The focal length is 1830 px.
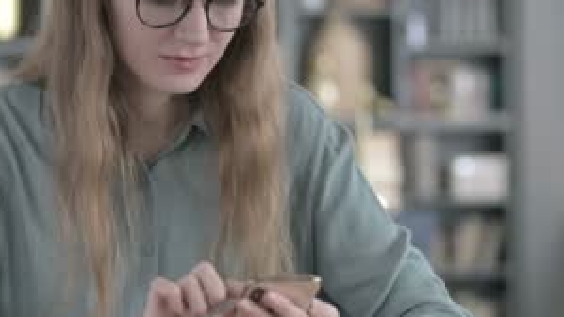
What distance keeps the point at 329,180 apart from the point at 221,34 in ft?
0.89

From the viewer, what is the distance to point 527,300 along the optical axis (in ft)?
27.6

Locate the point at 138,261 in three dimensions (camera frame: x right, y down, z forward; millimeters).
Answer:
(-172, 123, 2195)

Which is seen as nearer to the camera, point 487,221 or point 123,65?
point 123,65

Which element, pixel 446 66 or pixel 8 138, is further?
pixel 446 66

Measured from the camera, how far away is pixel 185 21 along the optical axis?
2.07 m

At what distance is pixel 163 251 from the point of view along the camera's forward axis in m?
2.20

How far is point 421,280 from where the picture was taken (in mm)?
2228

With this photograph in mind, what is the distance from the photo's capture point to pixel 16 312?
2183 mm

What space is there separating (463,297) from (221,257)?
20.6 feet

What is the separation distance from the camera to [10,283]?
2182 mm

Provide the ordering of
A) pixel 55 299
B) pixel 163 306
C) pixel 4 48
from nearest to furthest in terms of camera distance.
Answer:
pixel 163 306, pixel 55 299, pixel 4 48

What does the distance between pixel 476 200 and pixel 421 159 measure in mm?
315

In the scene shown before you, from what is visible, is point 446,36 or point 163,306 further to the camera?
point 446,36

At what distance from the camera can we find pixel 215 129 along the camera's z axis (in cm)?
225

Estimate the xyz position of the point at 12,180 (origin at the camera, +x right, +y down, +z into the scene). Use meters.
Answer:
(-0.32, 0.03, 2.18)

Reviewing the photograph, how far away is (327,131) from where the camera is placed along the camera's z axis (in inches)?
91.6

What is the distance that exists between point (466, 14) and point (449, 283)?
123cm

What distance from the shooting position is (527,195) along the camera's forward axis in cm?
836

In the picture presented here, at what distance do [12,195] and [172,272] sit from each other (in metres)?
0.21

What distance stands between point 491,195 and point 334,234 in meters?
6.17

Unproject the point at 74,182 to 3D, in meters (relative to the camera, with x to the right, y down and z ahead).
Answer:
(-0.24, 0.03, 2.16)

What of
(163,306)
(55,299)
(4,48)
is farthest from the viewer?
(4,48)
